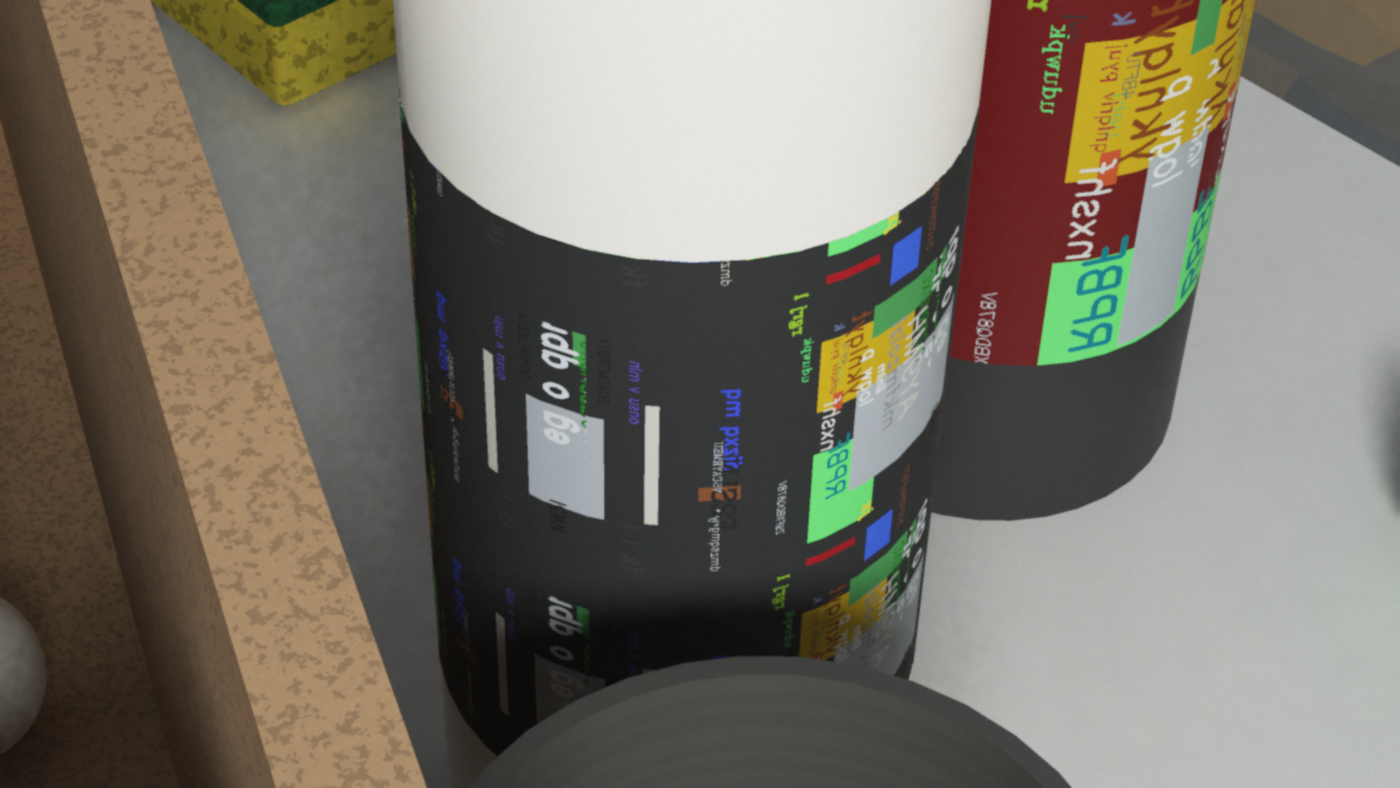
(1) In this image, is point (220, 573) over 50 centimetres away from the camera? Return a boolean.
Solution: false
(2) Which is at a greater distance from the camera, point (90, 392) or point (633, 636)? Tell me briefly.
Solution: Of point (90, 392) and point (633, 636), the one farther from the camera is point (90, 392).
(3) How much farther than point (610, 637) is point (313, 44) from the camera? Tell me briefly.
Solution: Compared with point (610, 637), point (313, 44) is farther from the lens by 20.7 centimetres.
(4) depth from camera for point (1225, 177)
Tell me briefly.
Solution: From the lens, point (1225, 177) is about 57.4 centimetres away.
